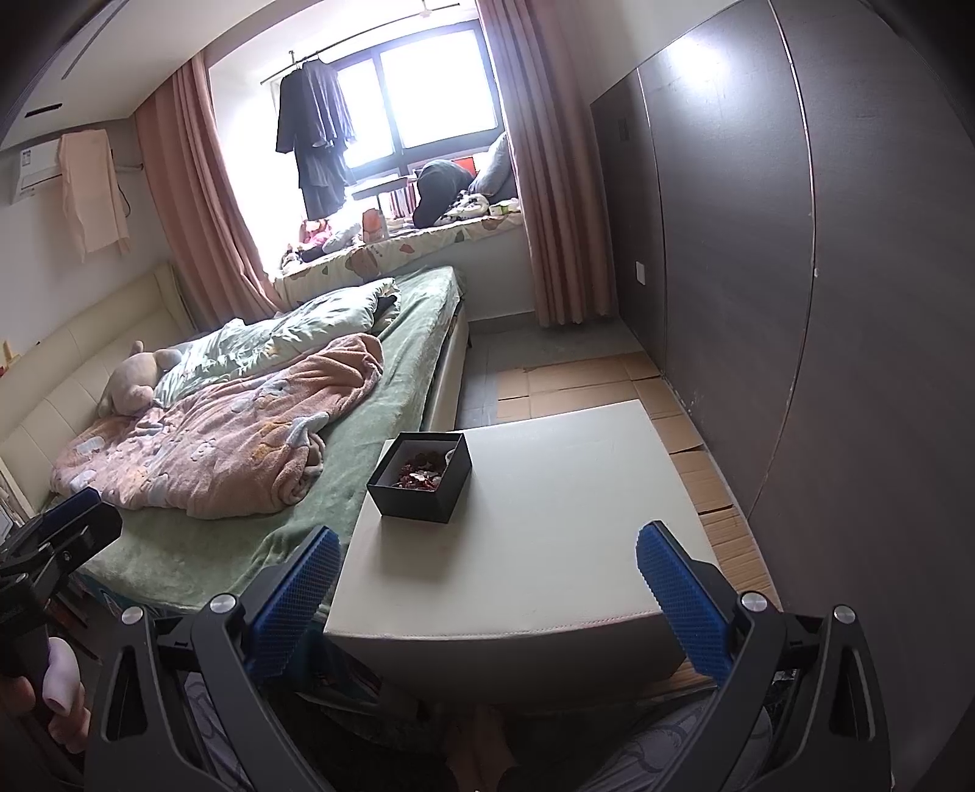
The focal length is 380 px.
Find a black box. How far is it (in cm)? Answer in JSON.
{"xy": [414, 504], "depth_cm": 47.0}
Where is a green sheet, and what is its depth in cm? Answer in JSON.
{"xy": [201, 565], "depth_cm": 46.7}
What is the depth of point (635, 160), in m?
1.109
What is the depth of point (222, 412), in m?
0.735
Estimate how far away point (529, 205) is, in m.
1.570
